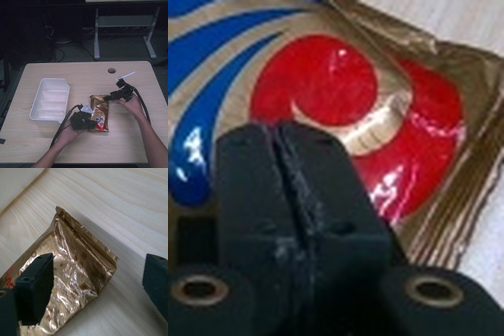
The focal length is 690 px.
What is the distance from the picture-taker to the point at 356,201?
0.274ft

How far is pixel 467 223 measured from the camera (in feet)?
0.431

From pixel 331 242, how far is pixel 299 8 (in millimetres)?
63

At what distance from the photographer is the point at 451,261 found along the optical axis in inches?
5.09

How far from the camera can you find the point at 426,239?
0.126m

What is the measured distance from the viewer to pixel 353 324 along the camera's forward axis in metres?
0.080

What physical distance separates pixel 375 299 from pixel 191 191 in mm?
41

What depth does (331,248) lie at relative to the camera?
0.252ft

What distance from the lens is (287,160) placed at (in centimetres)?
9.1

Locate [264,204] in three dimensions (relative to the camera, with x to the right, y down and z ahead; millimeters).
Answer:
(-9, 4, 81)

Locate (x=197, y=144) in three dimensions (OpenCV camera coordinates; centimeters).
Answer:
(-2.3, -0.4, 11.1)

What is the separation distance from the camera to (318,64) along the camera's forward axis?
12.3 cm

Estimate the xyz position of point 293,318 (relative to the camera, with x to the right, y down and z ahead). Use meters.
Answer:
(-0.005, 0.017, 0.079)

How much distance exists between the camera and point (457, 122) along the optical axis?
0.132 meters
